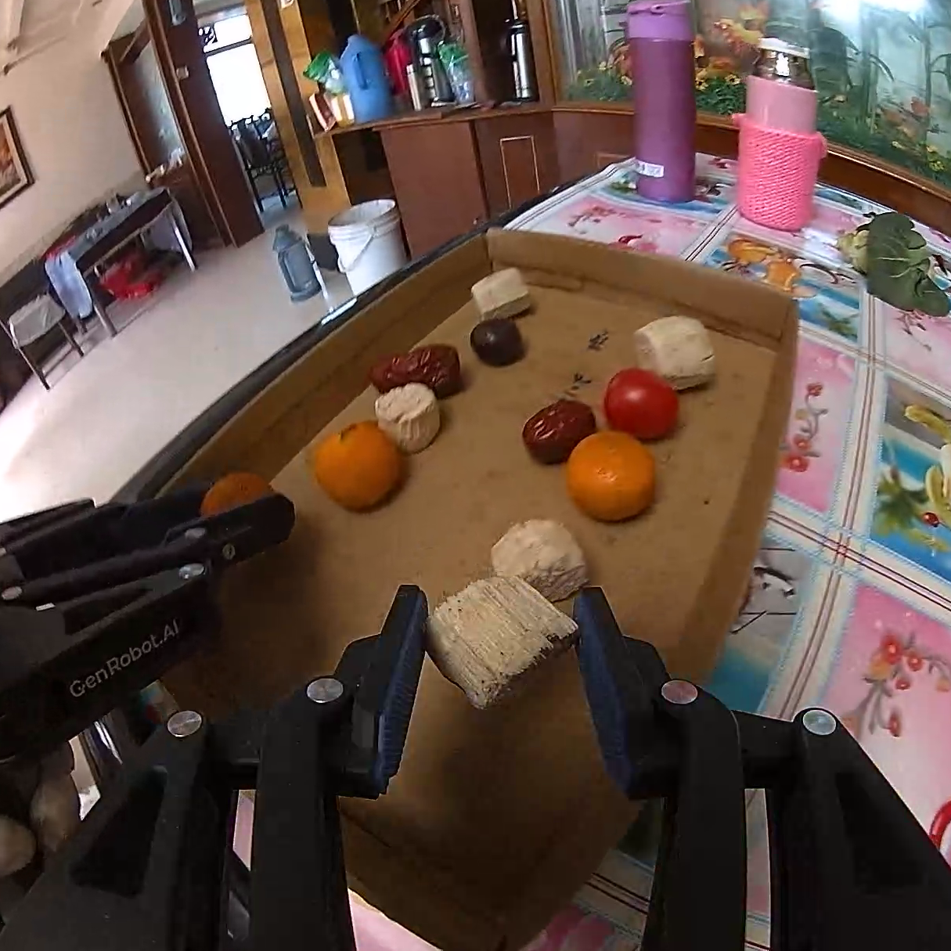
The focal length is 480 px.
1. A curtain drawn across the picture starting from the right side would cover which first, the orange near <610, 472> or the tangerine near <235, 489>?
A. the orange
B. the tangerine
A
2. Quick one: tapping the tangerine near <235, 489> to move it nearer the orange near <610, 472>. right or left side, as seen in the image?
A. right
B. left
B
